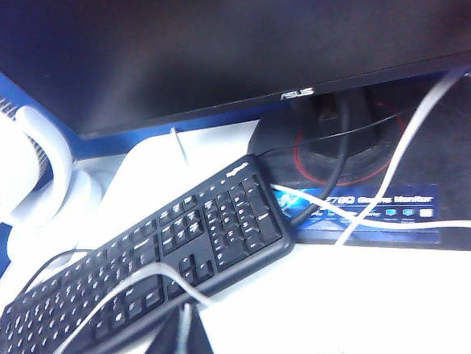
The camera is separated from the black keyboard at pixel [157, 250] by 44 cm.
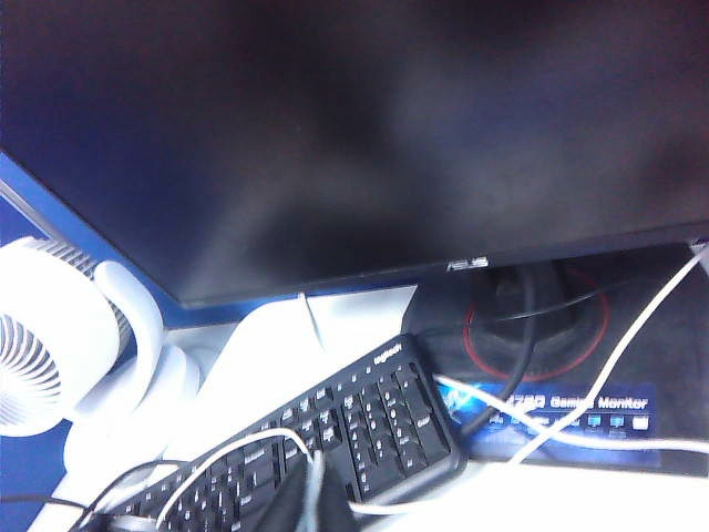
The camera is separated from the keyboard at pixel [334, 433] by 43 cm.
